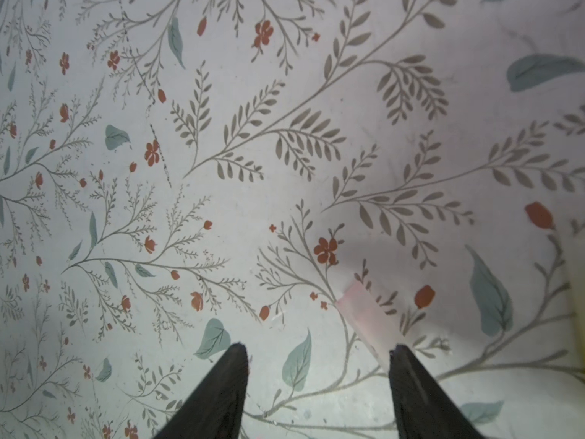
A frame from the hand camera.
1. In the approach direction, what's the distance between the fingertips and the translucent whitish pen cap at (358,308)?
Something like 2.8cm.
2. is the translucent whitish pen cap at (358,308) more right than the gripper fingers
yep
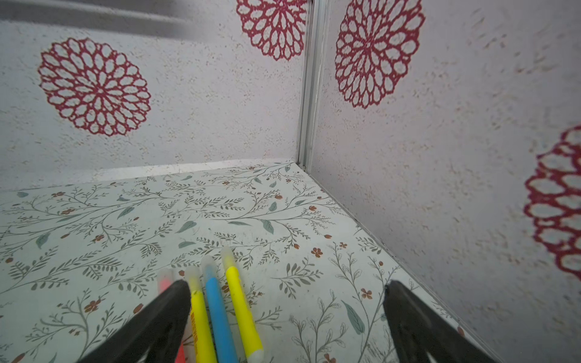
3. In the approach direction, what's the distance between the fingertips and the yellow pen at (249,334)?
Something like 4.5cm.
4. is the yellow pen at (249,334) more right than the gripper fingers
nope
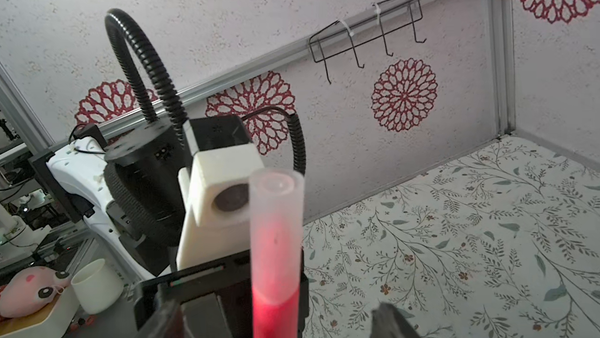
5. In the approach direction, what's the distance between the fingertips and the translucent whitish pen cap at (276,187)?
Something like 1.2cm.
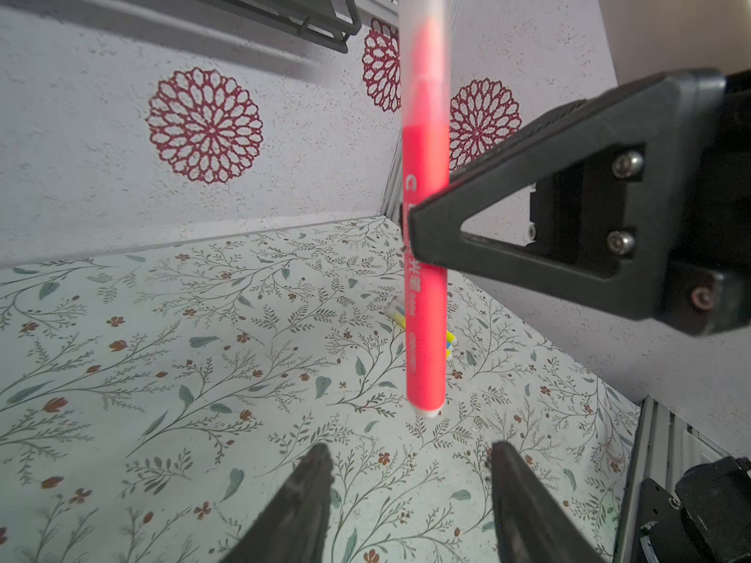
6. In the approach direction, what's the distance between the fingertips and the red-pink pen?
Something like 4.9cm.
